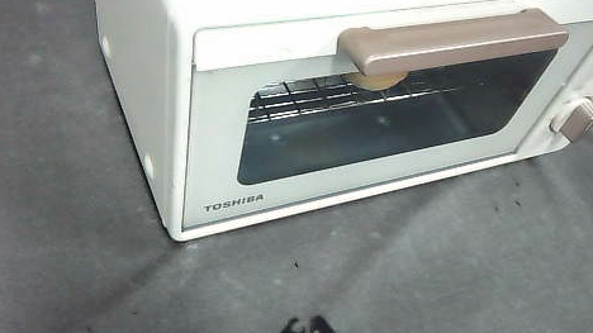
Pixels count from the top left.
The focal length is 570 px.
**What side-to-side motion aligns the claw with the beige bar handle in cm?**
Roughly 6.4 centimetres to the right for the beige bar handle.

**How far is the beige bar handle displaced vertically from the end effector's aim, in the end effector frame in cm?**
4.1 centimetres up in the tool frame.

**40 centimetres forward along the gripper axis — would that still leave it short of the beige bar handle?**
No

